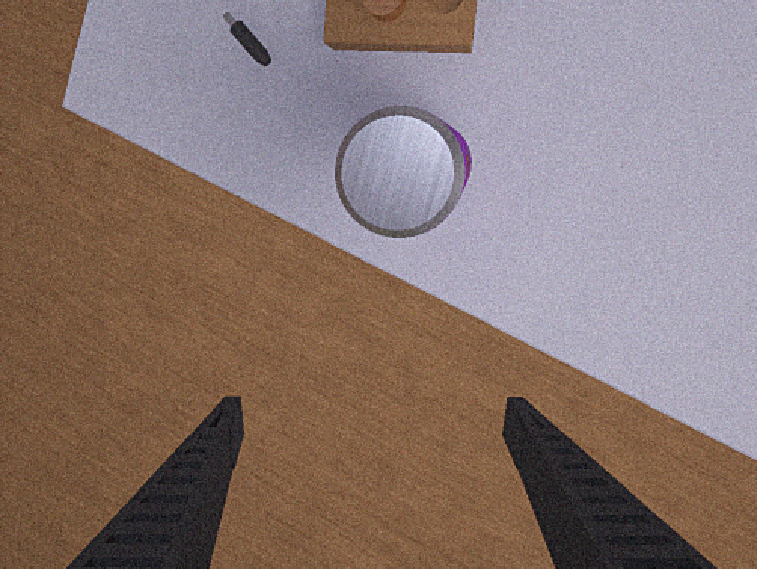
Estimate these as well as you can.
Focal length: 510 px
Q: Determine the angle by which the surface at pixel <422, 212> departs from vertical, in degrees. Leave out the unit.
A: 89
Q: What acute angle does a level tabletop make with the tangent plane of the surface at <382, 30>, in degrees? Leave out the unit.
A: 0
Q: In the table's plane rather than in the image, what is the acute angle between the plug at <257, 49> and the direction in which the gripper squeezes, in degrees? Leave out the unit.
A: 47
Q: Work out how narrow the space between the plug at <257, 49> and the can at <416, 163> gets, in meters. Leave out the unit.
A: 0.10
